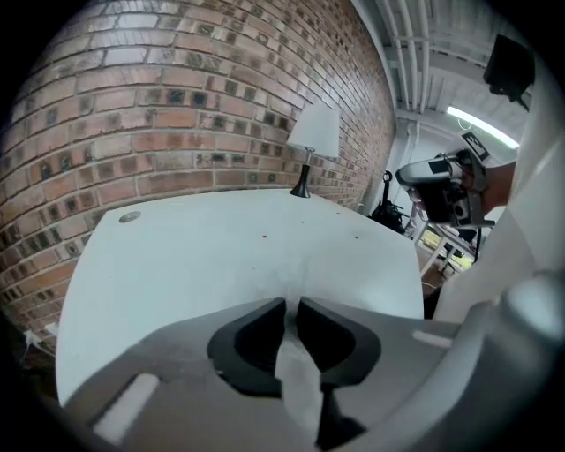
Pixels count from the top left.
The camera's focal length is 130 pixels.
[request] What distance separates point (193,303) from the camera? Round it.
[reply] ~12 cm
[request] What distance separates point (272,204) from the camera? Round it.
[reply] ~42 cm
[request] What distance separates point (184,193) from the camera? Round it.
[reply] ~36 cm
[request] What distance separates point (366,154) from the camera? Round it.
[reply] ~128 cm
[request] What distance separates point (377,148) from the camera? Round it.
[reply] ~148 cm
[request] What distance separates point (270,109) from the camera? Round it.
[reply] ~41 cm
